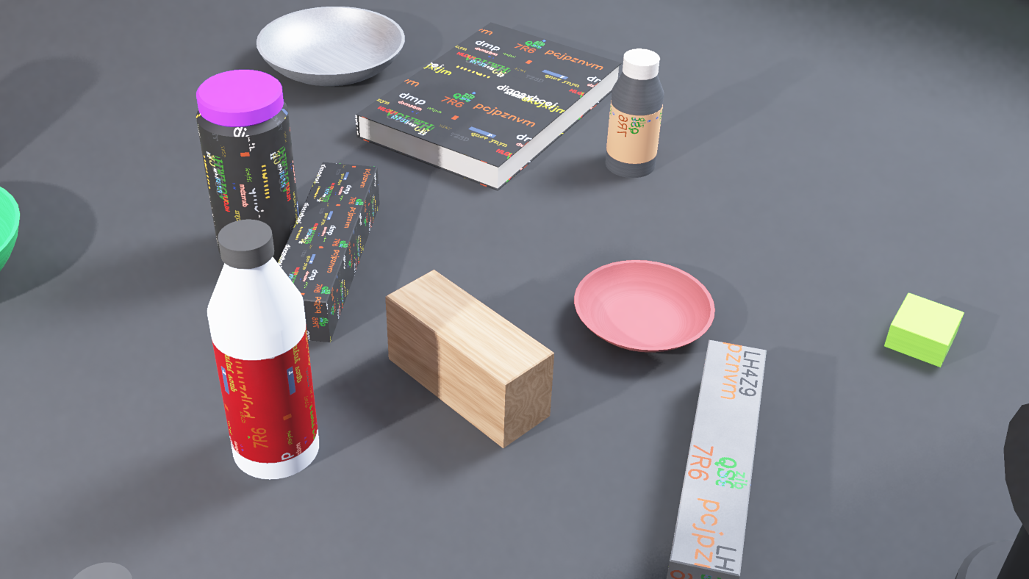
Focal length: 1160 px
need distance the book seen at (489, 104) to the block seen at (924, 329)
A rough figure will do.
440 mm
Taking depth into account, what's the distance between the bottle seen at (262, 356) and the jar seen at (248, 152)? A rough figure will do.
214 mm
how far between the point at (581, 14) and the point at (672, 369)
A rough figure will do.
571 mm
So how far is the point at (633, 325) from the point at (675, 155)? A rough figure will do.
249 mm
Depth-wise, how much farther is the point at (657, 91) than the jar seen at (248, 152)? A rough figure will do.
147 mm
